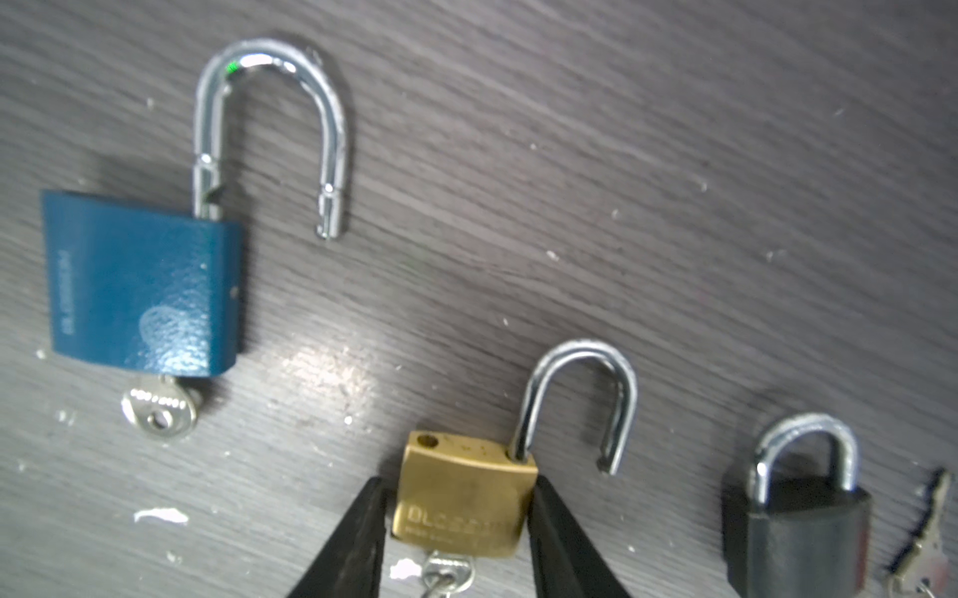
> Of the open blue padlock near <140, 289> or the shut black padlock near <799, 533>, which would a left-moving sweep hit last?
the open blue padlock
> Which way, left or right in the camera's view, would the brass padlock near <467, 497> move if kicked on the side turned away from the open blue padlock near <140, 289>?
left
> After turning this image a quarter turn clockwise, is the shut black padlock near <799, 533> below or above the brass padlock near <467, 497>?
below
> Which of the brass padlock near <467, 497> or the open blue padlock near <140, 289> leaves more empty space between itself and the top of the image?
the brass padlock
